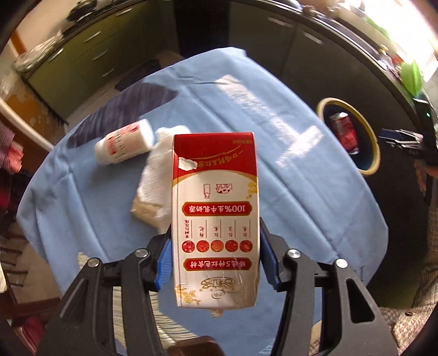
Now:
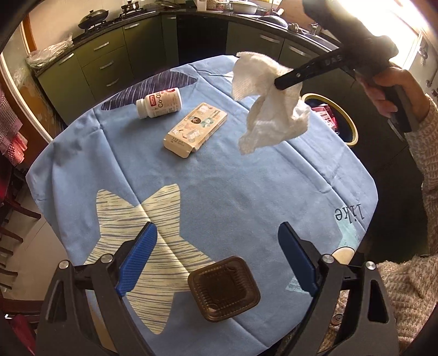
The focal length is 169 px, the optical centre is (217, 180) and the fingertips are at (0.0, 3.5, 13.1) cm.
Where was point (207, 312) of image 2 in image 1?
out of view
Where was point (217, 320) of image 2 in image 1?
out of view
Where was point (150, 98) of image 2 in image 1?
[108, 143]
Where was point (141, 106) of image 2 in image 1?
[101, 152]
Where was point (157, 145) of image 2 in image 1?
[126, 206]
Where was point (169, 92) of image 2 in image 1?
[130, 132]
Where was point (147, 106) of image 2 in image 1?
[107, 153]
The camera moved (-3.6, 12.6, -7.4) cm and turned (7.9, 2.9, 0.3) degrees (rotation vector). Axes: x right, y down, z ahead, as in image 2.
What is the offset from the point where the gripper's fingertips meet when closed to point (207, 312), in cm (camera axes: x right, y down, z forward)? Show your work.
Match in image 1: out of view, so can't triangulate
Depth by eye ≈ 15.1 cm
Right of the camera ≈ -1.1 cm
Down from the camera ≈ 15.4 cm
From the fingertips = (right, down, depth) - fingertips = (-1.1, 15.4, 15.1) - (0.0, 3.5, 13.1) = (-1.1, 11.9, 2.0) cm
Is that point where the fingertips would close? no
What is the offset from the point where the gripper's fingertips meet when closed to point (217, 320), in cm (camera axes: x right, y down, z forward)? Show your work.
Match in image 1: out of view, so can't triangulate
Depth by eye ≈ 14.1 cm
Right of the camera ≈ 0.1 cm
Down from the camera ≈ 15.8 cm
From the fingertips = (right, down, depth) - fingertips = (0.1, 15.8, 14.1) - (0.0, 3.5, 13.1) = (0.1, 12.3, 1.0) cm
Is that point where the fingertips would close? no
